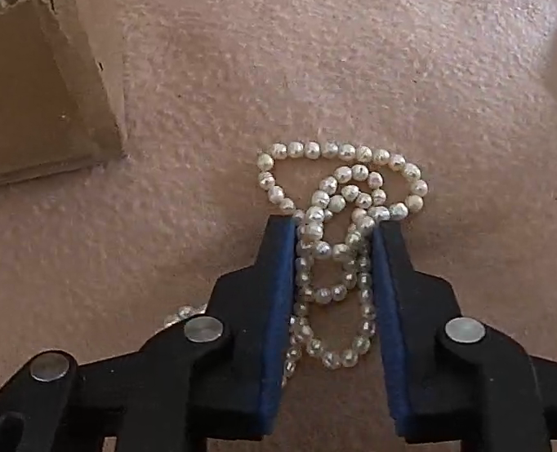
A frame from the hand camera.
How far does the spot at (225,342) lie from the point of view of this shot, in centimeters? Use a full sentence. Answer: The spot at (225,342) appears at a camera distance of 8.0 centimeters.
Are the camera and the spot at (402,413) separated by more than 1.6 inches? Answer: Yes
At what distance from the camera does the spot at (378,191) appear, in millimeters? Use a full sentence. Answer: The z-distance from the camera to the spot at (378,191) is 127 millimeters.
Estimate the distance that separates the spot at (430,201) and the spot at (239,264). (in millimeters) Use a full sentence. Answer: Going straight from the spot at (430,201) to the spot at (239,264) covers 52 millimeters.
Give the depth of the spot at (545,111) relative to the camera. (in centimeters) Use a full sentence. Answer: The z-distance from the camera to the spot at (545,111) is 14.0 centimeters.
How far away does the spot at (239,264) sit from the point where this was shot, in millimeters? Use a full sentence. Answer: The spot at (239,264) has a depth from the camera of 122 millimeters.
